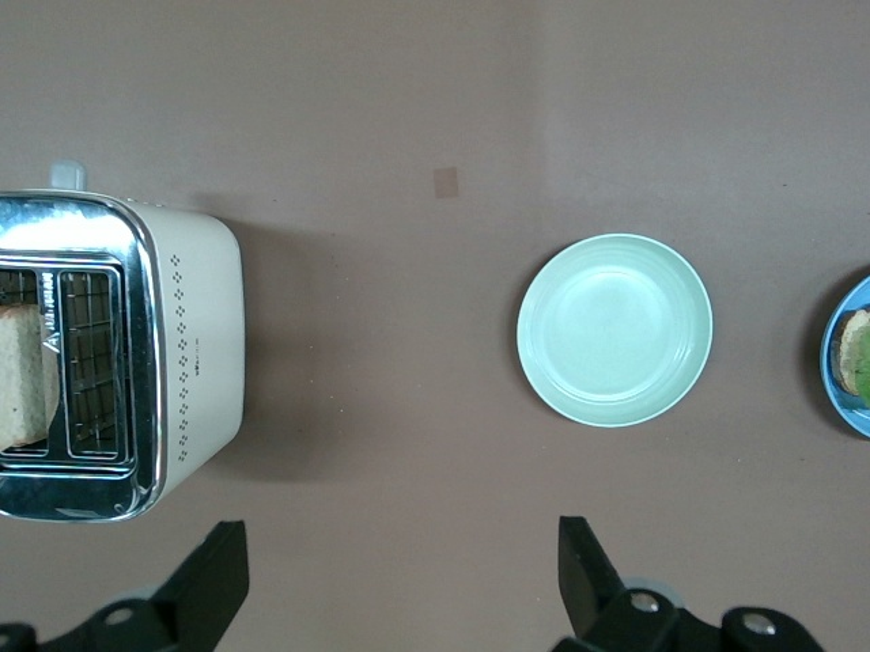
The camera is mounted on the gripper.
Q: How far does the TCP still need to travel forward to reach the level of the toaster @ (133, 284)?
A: 21.4 centimetres
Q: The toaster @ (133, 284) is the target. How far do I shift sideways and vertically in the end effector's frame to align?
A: left 20.7 centimetres / up 7.7 centimetres
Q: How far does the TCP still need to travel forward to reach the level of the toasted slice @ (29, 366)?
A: 21.8 centimetres
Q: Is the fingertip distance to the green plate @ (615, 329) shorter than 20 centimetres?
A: nope
